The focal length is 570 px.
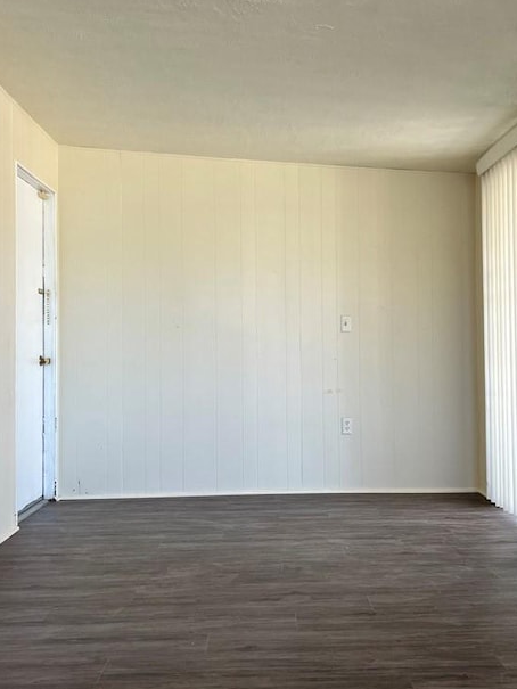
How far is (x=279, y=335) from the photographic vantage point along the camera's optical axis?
443 cm

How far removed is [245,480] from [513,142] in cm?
303

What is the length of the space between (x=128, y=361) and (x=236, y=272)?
1059 mm

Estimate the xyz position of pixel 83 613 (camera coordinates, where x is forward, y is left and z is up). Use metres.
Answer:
(2.45, 0.73, -1.13)

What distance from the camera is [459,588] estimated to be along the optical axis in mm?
2605

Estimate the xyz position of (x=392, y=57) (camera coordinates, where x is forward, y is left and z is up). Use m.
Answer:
(2.70, -0.65, 1.39)

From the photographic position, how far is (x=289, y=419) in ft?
14.5

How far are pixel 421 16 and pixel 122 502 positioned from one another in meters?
3.55

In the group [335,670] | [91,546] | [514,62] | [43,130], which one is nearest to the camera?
[335,670]

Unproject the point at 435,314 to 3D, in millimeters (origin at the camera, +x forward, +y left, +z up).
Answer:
(4491, -1424, 238)

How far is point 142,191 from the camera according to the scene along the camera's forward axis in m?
4.33

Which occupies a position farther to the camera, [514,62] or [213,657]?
[514,62]

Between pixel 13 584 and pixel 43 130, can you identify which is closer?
pixel 13 584

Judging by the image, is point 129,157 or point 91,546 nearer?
point 91,546

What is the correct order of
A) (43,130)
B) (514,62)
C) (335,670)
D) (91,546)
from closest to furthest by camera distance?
(335,670)
(514,62)
(91,546)
(43,130)

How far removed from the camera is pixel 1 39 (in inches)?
106

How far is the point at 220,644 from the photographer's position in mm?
2157

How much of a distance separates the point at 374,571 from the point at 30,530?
2119 mm

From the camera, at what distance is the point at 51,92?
3.27m

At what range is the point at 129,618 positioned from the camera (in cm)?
238

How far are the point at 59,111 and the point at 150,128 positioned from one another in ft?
1.83

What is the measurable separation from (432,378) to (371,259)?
3.51 ft

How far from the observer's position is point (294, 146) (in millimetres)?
4009
